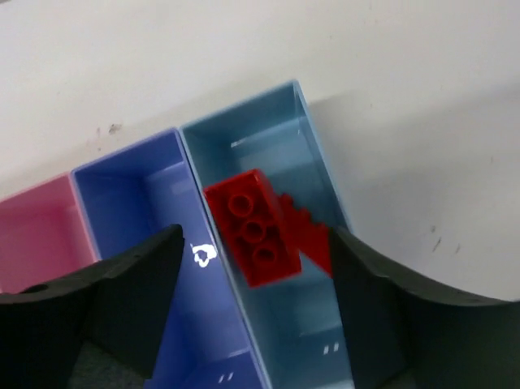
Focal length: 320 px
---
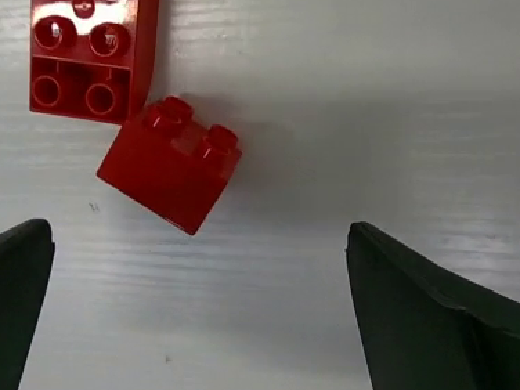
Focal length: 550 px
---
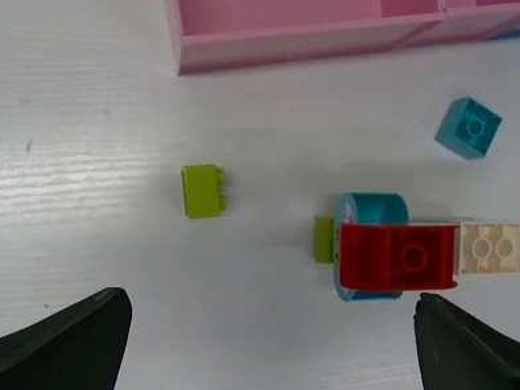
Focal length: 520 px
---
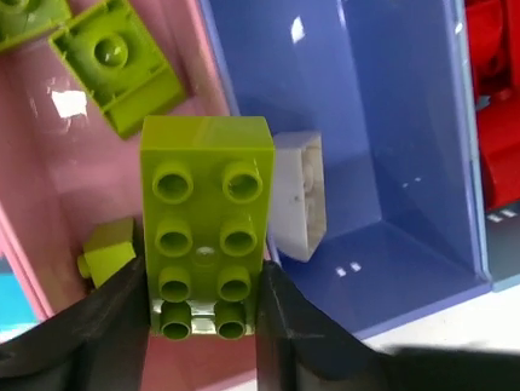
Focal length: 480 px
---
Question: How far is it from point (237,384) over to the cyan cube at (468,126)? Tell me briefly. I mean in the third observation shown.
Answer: 0.244 m or so.

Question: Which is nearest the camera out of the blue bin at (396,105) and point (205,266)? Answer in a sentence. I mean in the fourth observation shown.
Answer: It looks like point (205,266) is nearer.

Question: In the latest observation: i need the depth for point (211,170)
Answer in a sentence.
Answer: Its depth is about 0.111 m.

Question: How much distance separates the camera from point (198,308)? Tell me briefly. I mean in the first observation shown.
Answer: 0.251 m or so.

